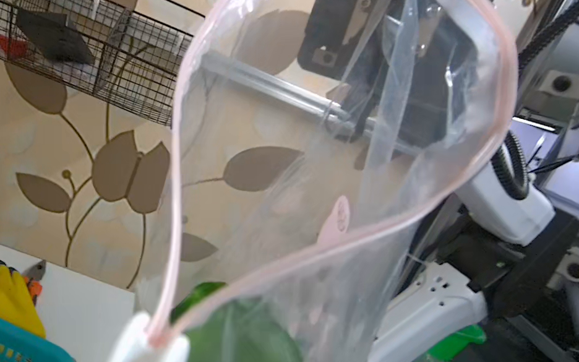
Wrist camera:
What's the distance from my viewpoint to the spot at pixel <5, 117>? about 62.3cm
What's the distance from my viewpoint to the spot at pixel <120, 275>? about 77.0cm
What's the distance from my viewpoint to the spot at pixel <42, 8>? about 55.1cm
